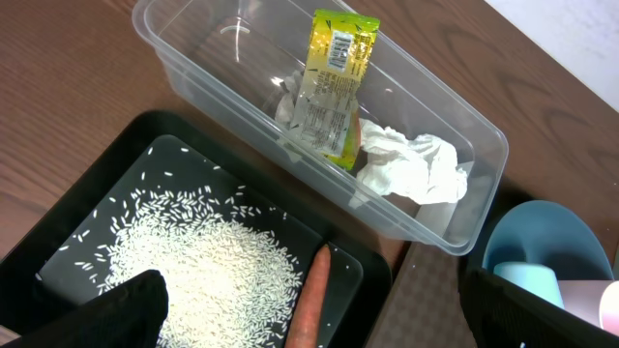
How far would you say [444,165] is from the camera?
0.305 metres

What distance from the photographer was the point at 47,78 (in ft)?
0.896

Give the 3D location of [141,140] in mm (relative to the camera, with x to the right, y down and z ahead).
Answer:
(-154, -30, 281)

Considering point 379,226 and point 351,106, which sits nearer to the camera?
point 351,106

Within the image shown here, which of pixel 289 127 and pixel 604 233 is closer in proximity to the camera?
pixel 289 127

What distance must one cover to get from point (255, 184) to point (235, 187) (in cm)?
2.0

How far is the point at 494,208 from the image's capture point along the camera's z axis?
1.310 feet

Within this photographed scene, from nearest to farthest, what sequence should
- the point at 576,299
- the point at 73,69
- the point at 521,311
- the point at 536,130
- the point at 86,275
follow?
1. the point at 521,311
2. the point at 86,275
3. the point at 73,69
4. the point at 576,299
5. the point at 536,130

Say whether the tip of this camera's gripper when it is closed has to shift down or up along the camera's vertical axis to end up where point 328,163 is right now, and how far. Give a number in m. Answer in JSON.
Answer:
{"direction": "up", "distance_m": 0.042}

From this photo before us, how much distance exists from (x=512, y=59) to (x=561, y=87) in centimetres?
10.1

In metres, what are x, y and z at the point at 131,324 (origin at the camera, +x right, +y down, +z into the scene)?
(-0.048, 0.039, 0.082)

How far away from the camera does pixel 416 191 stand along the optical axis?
1.036 ft

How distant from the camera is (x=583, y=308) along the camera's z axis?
0.316 m

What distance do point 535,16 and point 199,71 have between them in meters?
0.499

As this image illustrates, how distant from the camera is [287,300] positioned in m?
0.297

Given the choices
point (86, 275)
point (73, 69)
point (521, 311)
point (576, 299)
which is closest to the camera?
point (521, 311)

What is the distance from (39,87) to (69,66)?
0.099ft

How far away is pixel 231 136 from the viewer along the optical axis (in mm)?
313

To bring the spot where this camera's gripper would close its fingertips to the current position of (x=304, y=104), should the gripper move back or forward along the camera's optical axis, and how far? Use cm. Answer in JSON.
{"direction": "forward", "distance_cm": 17.6}

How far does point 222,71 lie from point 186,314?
0.770ft

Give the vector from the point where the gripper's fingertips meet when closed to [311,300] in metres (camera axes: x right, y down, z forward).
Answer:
(0.001, 0.082, 0.192)

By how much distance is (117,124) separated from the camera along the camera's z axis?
28.3 cm

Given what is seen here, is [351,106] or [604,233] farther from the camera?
[604,233]

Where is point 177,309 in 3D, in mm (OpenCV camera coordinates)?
(-115, 116, 267)

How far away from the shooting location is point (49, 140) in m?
0.265

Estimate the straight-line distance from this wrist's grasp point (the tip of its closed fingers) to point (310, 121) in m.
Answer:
0.195

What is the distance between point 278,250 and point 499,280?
24.3cm
